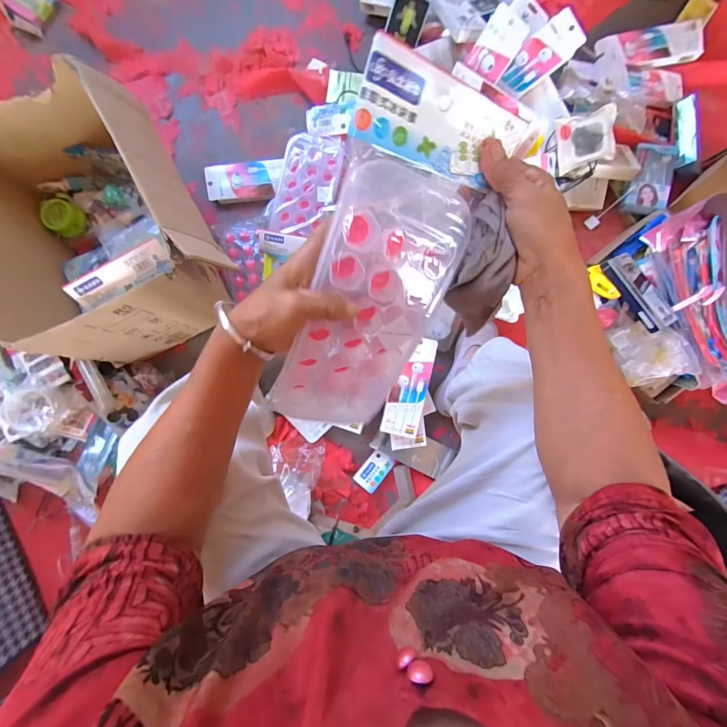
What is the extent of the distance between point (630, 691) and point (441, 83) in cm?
35.1

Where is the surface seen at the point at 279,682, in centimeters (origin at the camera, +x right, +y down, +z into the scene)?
(-4.1, 15.5, 16.3)

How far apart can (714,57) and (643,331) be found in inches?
29.00

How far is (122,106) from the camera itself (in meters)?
0.54

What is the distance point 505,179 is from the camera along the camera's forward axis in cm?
25.7

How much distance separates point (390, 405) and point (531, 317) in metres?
0.44

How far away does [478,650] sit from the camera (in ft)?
0.57

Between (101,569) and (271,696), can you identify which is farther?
(101,569)

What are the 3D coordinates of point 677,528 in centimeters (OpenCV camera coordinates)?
(21.9, 11.5, 23.3)

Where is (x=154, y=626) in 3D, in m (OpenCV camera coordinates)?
(-0.118, 0.148, 0.189)

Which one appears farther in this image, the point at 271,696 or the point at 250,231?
the point at 250,231

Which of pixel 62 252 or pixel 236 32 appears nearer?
pixel 62 252

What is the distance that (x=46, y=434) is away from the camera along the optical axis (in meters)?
0.65

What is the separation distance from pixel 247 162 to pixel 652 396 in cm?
103.0

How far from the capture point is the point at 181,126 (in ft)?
2.54

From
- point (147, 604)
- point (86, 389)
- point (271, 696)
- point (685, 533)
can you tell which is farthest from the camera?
point (86, 389)

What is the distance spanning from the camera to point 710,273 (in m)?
0.60

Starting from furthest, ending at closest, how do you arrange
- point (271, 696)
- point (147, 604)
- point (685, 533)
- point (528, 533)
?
point (528, 533), point (685, 533), point (147, 604), point (271, 696)

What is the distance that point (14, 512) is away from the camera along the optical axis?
737mm

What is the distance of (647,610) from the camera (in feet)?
0.62

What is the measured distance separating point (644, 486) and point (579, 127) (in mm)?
710

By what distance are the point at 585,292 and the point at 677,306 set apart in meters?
0.57

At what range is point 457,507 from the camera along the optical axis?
14.81 inches
